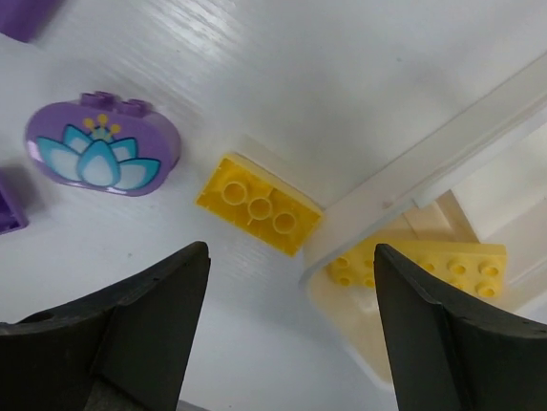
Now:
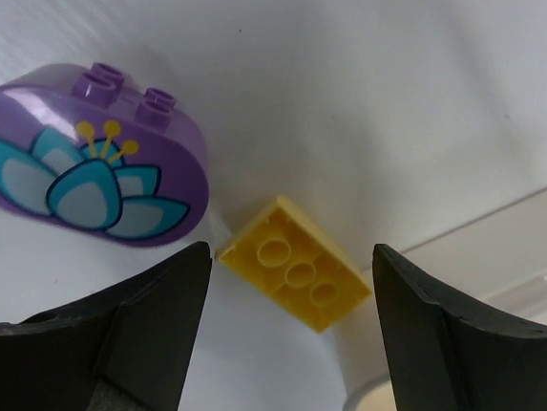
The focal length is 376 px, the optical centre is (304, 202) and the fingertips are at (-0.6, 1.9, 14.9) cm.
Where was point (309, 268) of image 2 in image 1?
[265, 202]
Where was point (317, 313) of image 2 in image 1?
[285, 240]
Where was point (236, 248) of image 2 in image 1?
[205, 193]
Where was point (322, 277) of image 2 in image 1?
[278, 208]
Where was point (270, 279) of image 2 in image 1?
[239, 215]
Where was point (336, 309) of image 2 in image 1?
[298, 235]
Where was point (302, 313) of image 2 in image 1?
[274, 241]
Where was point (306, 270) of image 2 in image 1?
[264, 204]
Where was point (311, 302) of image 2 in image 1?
[276, 231]
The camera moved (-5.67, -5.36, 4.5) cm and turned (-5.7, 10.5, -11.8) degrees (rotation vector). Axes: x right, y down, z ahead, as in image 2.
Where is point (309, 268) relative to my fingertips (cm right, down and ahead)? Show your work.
In image 1: (265, 202)
Lens distortion: small
Without the rotation = (265, 202) rotated by (5.7, -10.5, 11.8) degrees = (198, 148)
Shift in y = 148 − 268 = -120 px
Pixels from centre = 148 − 202 = -54 px
Depth = (focal length × move down − pixels from centre × move ahead) / shift = (376 × (-5.36) − (-54) × 4.5) / (-120) = (-2015.36 − (-243)) / (-120) = -1772.36 / (-120) = 14.8 cm
Right of the camera = (x − centre x) × depth / focal length = (309 − 304) × 14.8 / 376 = 0.2 cm
Down from the camera = (y − centre y) × depth / focal length = (268 − 202) × 14.8 / 376 = 2.6 cm
From the fingertips = (right, down, depth) − fingertips = (0.2, 2.6, 14.8) − (-0.6, 1.9, 14.9) = (0.8, 0.7, -0.1) cm
Between the fingers? yes
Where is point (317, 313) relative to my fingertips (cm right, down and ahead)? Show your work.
In image 1: (285, 240)
Lens distortion: small
Without the rotation = (285, 240) rotated by (5.7, -10.5, 11.8) degrees = (211, 191)
Shift in y = 191 − 313 = -122 px
Pixels from centre = 191 − 202 = -11 px
Depth = (focal length × move down − pixels from centre × move ahead) / shift = (376 × (-5.36) − (-11) × 4.5) / (-122) = (-2015.36 − (-49.5)) / (-122) = -1965.86 / (-122) = 16.1 cm
Right of the camera = (x − centre x) × depth / focal length = (317 − 304) × 16.1 / 376 = 0.6 cm
Down from the camera = (y − centre y) × depth / focal length = (313 − 202) × 16.1 / 376 = 4.8 cm
From the fingertips = (right, down, depth) − fingertips = (0.6, 4.8, 16.1) − (-0.6, 1.9, 14.9) = (1.2, 2.9, 1.2) cm
Between the fingers? no
